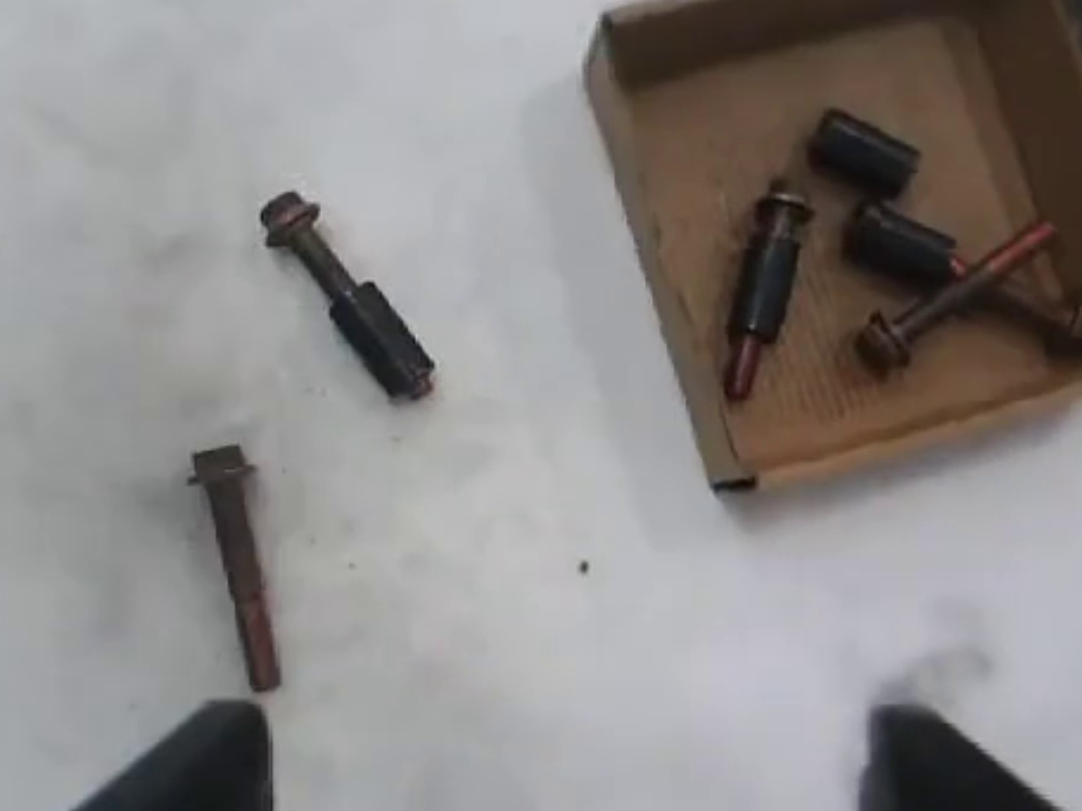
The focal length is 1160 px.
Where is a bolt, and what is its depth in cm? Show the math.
Location: (221, 468)
Endpoints: (218, 450), (249, 685)
Size in pixels = √((249 - 218)² + (685 - 450)²) = 237 px
Real size ≈ 7.2 cm
Depth = focal length × real size / size in pixels = 1160 × 7.2 / 237 = 35.2 cm
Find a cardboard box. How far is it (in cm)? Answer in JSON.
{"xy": [943, 41], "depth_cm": 42.8}
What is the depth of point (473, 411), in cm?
37.9
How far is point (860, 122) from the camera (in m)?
0.399
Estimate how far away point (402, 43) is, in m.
0.387
